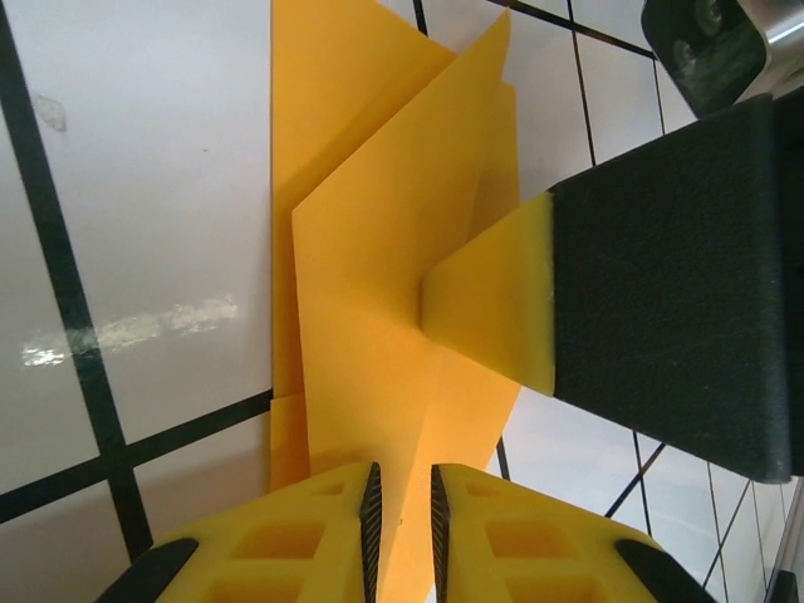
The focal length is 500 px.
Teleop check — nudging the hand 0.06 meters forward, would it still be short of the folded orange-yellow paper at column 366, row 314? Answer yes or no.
No.
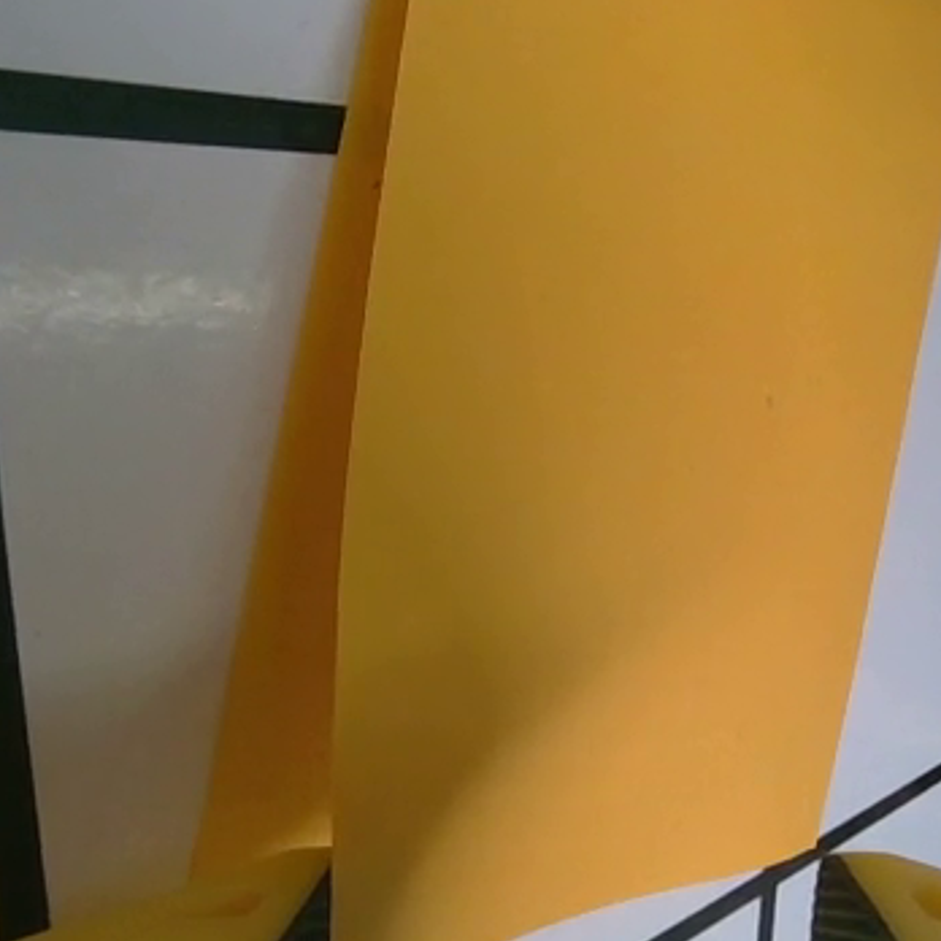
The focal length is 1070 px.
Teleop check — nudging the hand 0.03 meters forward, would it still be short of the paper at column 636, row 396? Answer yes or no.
Yes.
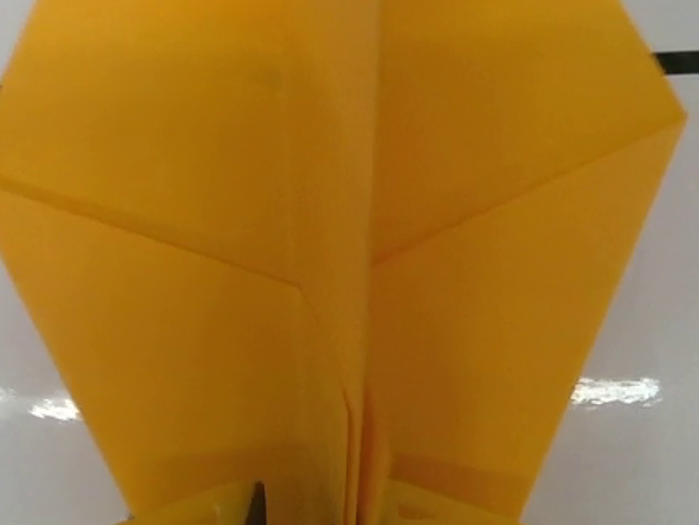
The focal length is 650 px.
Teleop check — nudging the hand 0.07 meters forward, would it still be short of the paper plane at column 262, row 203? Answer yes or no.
No.
